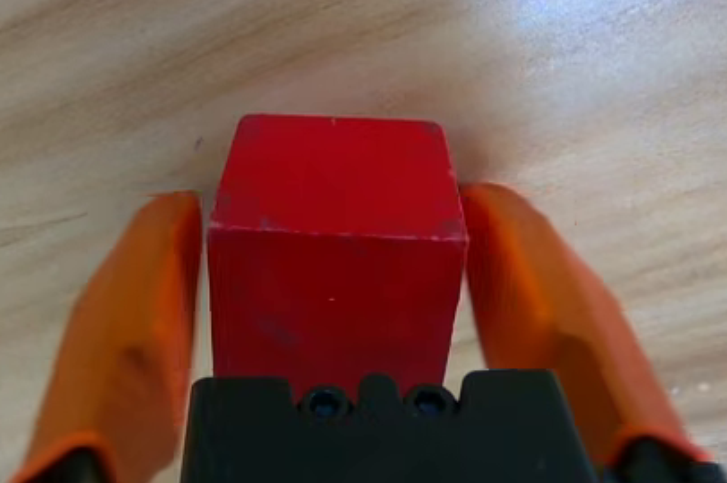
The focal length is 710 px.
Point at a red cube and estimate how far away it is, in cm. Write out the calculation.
Position in the image: (335, 256)
Edge pixels: (208, 255), (466, 255)
Apparent span = 466 - 208 = 258 px
True span ≈ 4.1 cm
Depth = focal length × true span / apparent span = 710 × 4.1 / 258 = 11.3 cm
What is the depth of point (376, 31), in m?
0.13
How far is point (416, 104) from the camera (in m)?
0.14
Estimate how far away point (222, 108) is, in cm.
14.3
